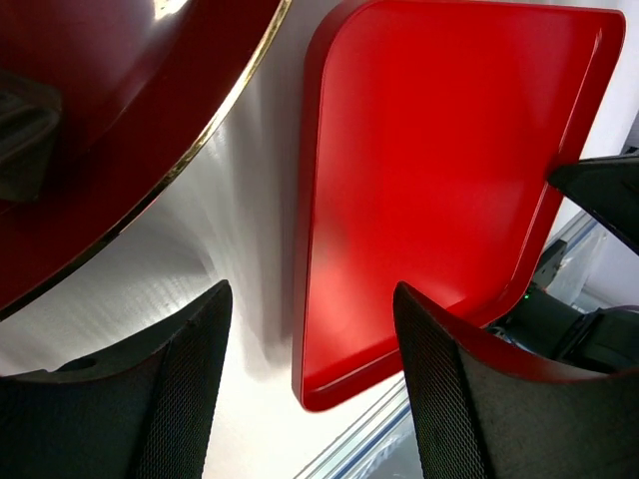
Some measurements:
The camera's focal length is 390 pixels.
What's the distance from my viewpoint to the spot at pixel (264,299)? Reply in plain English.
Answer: The spot at pixel (264,299) is at a depth of 180 mm.
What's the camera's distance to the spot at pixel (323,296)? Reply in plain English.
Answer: From the look of it, the spot at pixel (323,296) is 184 mm from the camera.
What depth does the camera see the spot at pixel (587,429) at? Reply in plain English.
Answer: The distance from the camera to the spot at pixel (587,429) comes out to 48 mm.
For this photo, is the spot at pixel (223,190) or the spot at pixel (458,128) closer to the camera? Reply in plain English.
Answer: From the camera's viewpoint, the closer of the spot at pixel (223,190) and the spot at pixel (458,128) is the spot at pixel (223,190).
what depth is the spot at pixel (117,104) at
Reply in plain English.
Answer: The camera is separated from the spot at pixel (117,104) by 98 mm.
